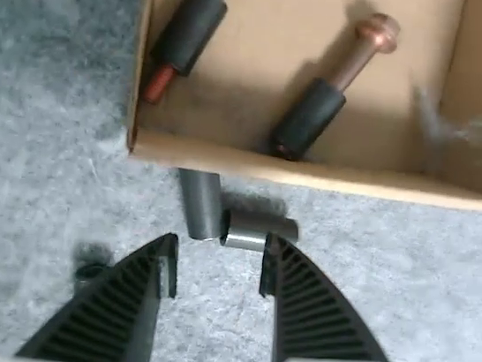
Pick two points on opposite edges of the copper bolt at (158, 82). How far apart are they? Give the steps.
Actual size: about 1.8 cm
Endpoints: (147, 102), (169, 65)
Apparent size = sqrt((169 - 147)^2 + (102 - 65)^2) = 43 px
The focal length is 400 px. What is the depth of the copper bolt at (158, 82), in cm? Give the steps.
Distance from the camera = focal length * actual size / apparent size = 400 * 1.8 / 43 = 16.7 cm
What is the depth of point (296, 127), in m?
0.177
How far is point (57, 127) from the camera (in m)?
0.176
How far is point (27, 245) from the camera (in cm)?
18.0
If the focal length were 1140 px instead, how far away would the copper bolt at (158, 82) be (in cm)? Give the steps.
Distance from the camera = focal length * actual size / apparent size = 1140 * 1.8 / 43 = 47.7 cm
